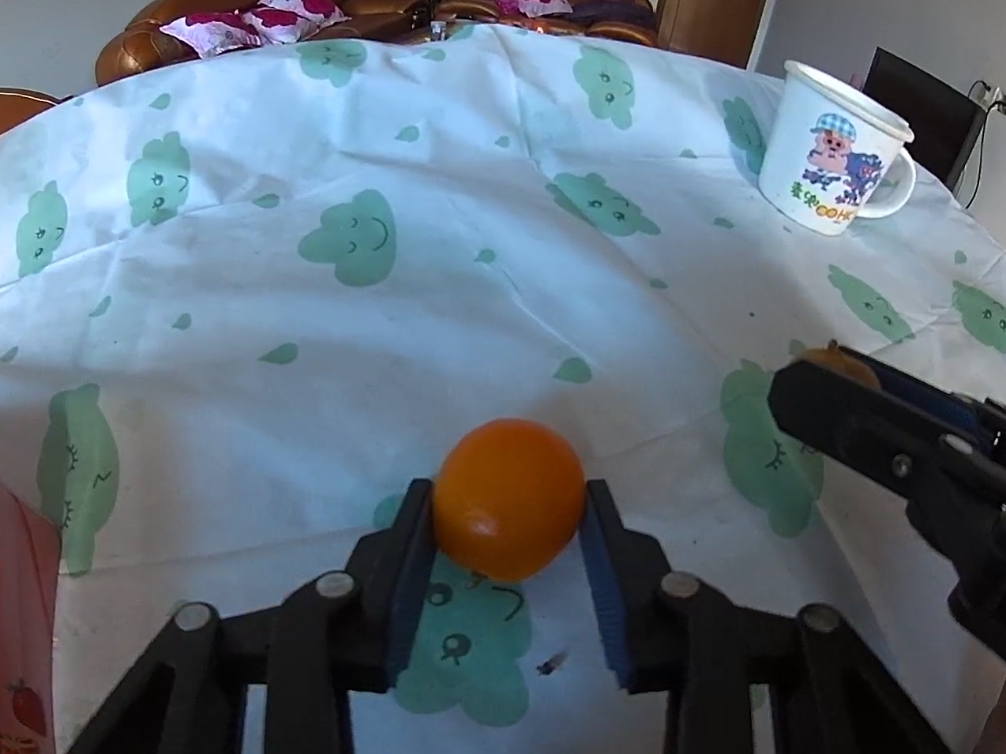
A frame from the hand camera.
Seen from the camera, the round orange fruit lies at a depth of 3.9 inches.
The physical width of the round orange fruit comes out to 1.3 inches.
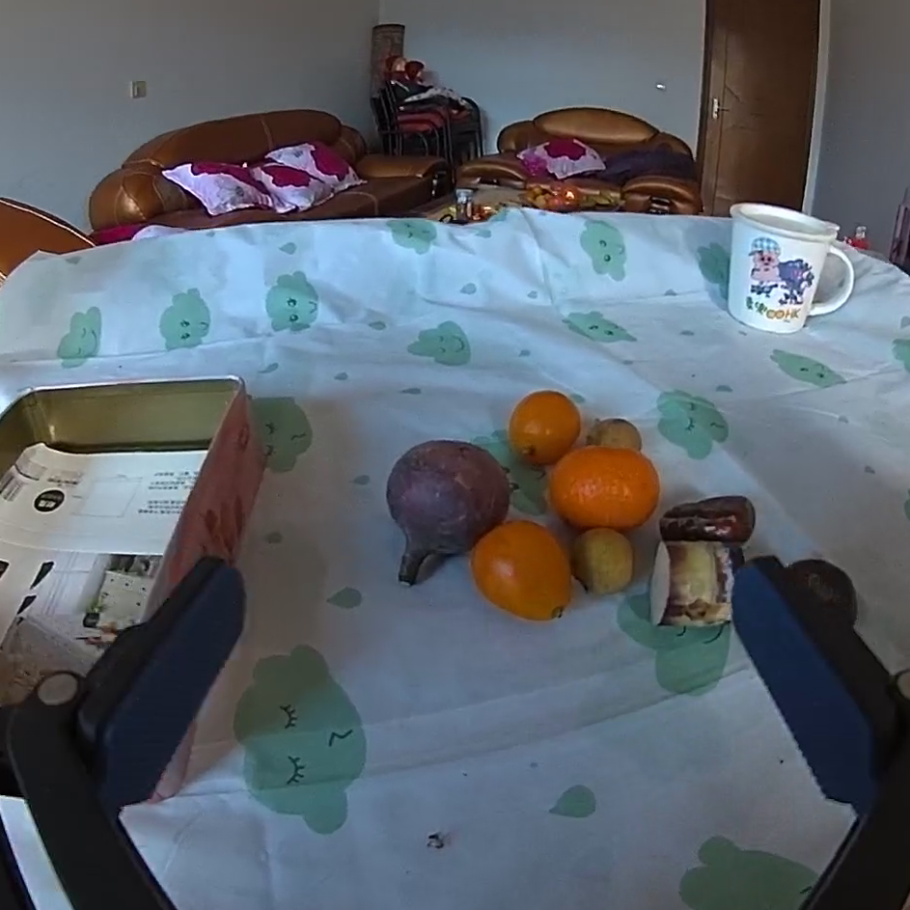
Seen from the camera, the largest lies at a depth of 9.2 inches.
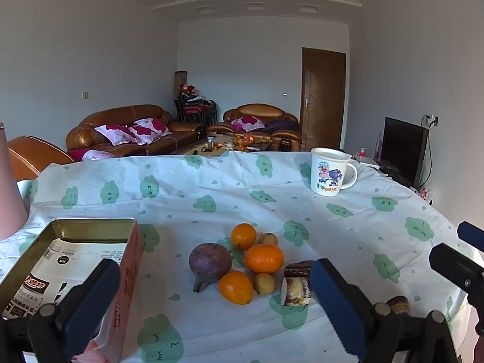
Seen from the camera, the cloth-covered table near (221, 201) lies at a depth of 18.3 inches.
